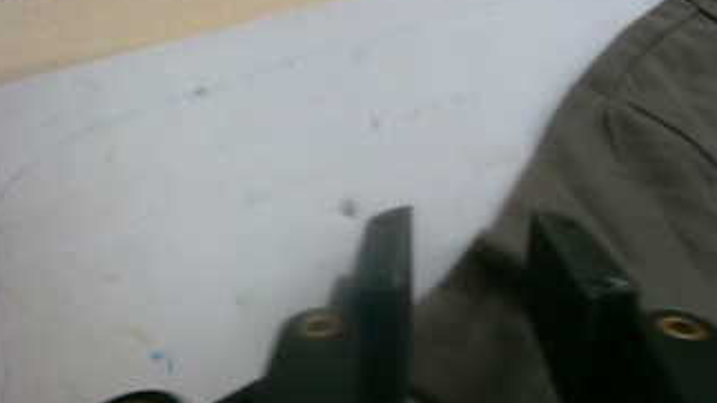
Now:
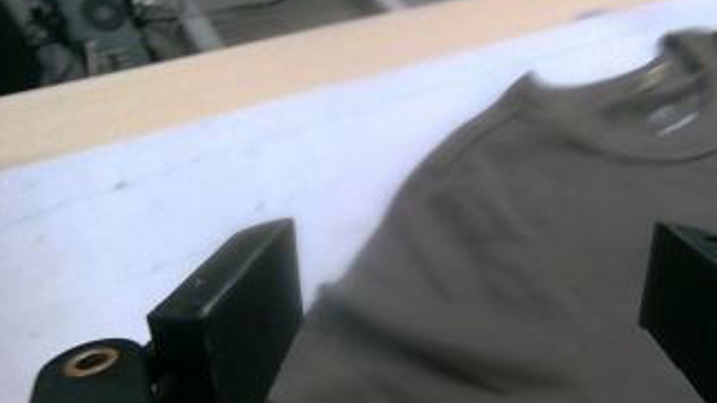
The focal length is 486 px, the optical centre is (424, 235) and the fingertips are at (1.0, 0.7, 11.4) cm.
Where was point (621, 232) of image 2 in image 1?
out of view
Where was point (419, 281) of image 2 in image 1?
[594, 231]
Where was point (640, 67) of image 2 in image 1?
out of view
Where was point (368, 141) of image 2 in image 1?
[508, 43]
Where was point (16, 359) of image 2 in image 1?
[93, 308]
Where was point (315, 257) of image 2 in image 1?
[452, 193]
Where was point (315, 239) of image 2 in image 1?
[449, 169]
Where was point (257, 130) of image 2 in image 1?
[361, 26]
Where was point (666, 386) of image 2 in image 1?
out of view
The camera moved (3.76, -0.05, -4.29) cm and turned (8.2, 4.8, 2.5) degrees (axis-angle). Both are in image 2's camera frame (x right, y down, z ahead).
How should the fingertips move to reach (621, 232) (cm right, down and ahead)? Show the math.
In image 1: out of view, so can't triangulate
Estimated depth: about 19.7 cm
Right of the camera = (x - centre x) * depth / focal length = (621 - 424) * 19.7 / 486 = 8.0 cm
Down from the camera = (y - centre y) * depth / focal length = (232 - 235) * 19.7 / 486 = -0.1 cm
Offset = (right, down, depth) - fingertips = (8.0, -0.1, 19.7) - (1.0, 0.7, 11.4) = (7.0, -0.8, 8.3) cm
Between the fingers? no
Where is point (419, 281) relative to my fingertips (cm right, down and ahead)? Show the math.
In image 1: (594, 231)
Lens distortion: small
Without the rotation = (594, 231) rotated by (-8.2, -4.8, -2.5) degrees = (552, 294)
Disparity in x = 552 - 419 = 133 px
Pixels from centre = 552 - 424 = 128 px
Depth = (focal length * move right - pixels from centre * move ahead) / disparity = (486 * 3.76 - 128 * (-4.29)) / 133 = (1827.36 - (-549.12)) / 133 = 2376.48 / 133 = 17.9 cm
Right of the camera = (x - centre x) * depth / focal length = (419 - 424) * 17.9 / 486 = -0.2 cm
Down from the camera = (y - centre y) * depth / focal length = (281 - 235) * 17.9 / 486 = 1.7 cm
Offset = (right, down, depth) - fingertips = (-0.2, 1.7, 17.9) - (1.0, 0.7, 11.4) = (-1.2, 1.0, 6.5) cm
Between the fingers? no
